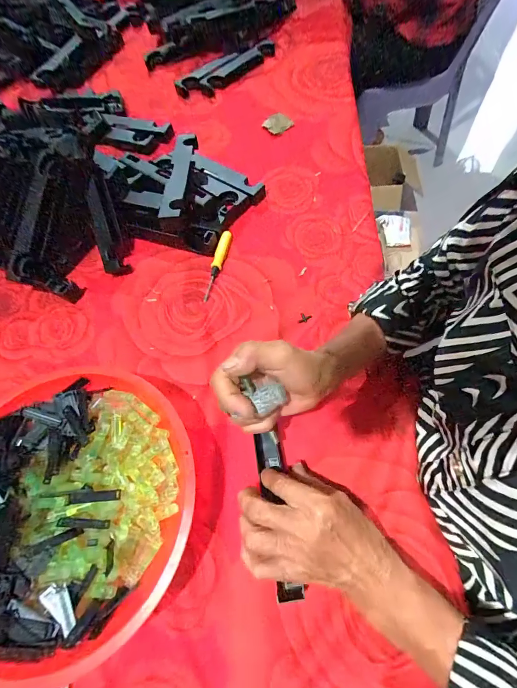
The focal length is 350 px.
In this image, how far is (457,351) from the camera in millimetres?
260

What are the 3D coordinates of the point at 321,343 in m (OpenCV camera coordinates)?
(0.077, -0.001, 0.425)

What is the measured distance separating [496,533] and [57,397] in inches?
15.27

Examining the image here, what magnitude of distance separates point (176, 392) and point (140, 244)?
0.884ft

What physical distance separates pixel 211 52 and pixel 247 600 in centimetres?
108.5

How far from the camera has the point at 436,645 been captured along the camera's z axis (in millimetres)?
245

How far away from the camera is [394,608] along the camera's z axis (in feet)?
0.85

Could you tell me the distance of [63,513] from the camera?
12.84 inches

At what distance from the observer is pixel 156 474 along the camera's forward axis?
1.151ft

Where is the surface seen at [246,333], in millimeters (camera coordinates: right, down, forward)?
(-15, -14, 438)

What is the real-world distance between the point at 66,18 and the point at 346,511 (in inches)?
44.54

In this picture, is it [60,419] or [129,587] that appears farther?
[60,419]

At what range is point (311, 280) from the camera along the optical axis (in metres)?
0.49

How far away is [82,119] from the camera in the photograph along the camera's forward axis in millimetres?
707

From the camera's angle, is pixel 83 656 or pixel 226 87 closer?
pixel 83 656

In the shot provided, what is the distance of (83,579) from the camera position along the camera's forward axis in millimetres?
301

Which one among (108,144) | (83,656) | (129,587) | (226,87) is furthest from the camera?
(226,87)

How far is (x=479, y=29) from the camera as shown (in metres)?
0.93

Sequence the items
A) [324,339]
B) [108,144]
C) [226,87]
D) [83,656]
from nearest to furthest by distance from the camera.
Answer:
[83,656]
[324,339]
[108,144]
[226,87]

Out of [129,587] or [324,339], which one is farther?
[324,339]

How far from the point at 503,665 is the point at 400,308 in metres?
0.27

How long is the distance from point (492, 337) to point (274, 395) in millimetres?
161

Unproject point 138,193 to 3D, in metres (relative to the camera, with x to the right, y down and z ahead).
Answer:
(-0.181, -0.227, 0.524)
